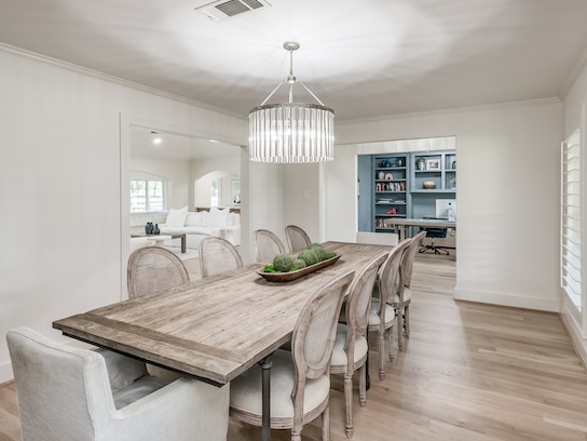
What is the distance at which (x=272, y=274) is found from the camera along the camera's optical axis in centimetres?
231

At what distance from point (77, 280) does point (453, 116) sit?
442 centimetres

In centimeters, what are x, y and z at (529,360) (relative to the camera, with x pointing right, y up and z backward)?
(189, -112, -283)

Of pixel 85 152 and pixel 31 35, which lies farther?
pixel 85 152

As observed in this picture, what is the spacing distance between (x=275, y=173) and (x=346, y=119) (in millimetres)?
1364

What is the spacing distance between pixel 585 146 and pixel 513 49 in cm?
92

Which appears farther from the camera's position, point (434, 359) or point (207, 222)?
point (207, 222)

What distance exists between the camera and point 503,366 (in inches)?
107

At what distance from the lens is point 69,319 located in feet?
5.53

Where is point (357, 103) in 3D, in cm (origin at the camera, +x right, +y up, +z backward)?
(73, 133, -409)

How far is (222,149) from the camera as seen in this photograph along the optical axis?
385 inches

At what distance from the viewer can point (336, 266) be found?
9.49 ft

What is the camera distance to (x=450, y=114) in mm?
4447

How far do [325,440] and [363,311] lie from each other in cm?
67

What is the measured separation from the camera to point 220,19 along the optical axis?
7.12 ft

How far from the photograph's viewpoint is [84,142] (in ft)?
10.4

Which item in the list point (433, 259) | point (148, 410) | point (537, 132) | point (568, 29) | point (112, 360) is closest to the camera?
point (148, 410)

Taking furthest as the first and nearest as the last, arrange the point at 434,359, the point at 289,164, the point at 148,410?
the point at 289,164, the point at 434,359, the point at 148,410

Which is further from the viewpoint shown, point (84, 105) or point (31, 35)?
point (84, 105)

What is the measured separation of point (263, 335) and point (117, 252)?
8.07 feet

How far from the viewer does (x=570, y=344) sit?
3.12 metres

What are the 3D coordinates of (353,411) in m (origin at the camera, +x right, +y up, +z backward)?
(0.37, -1.17, -2.21)

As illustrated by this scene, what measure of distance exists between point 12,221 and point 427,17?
3145mm
